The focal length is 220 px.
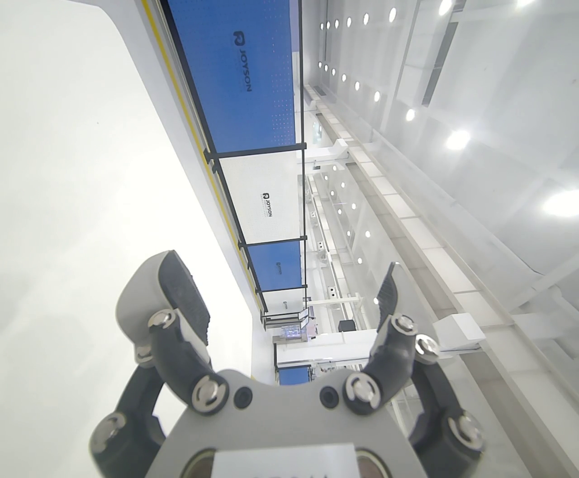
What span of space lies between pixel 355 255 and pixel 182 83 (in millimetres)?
5606

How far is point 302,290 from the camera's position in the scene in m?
3.716

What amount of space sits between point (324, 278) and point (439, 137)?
4.274 m

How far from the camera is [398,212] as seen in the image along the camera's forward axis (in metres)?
4.348

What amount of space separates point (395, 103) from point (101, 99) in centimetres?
592.2

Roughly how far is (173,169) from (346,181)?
258.73 inches

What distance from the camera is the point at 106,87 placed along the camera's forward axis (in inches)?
10.09

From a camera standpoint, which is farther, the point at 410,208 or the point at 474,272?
the point at 410,208

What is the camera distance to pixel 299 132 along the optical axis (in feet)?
7.110

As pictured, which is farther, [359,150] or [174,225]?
[359,150]

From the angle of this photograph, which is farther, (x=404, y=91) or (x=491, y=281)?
(x=404, y=91)

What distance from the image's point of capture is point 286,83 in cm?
184.5

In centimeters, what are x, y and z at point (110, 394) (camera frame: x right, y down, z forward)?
(-20.1, 16.1, 22.6)

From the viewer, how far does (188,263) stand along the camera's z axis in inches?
17.07

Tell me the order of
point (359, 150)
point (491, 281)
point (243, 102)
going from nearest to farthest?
point (243, 102)
point (491, 281)
point (359, 150)

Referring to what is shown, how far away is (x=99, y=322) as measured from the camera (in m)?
0.223

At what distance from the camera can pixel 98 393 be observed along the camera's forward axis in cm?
21.2

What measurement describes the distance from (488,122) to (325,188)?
15.986ft

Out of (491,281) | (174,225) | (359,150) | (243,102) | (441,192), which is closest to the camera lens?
(174,225)

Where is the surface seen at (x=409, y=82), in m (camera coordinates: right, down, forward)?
(2.443, -3.383, 3.997)

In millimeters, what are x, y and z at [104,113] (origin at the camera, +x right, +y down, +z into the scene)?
(-229, -174, 251)

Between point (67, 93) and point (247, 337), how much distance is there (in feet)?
2.758

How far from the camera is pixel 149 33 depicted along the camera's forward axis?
132.3 cm
